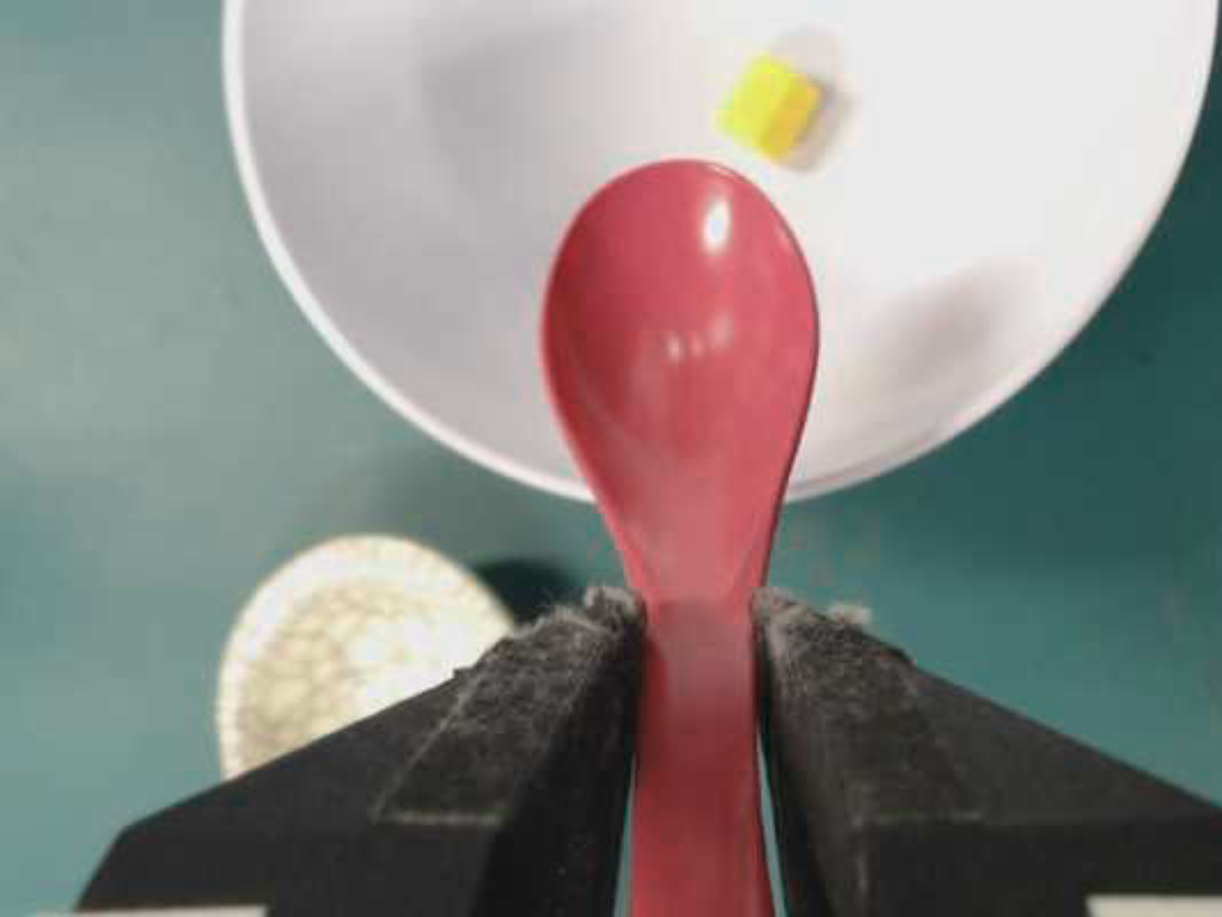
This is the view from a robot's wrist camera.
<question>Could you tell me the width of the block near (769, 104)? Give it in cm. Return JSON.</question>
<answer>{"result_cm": 1.4}</answer>
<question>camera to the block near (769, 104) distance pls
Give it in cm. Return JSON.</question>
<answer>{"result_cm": 25.9}</answer>
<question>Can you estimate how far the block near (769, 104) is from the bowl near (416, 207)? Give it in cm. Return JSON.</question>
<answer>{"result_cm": 6.4}</answer>
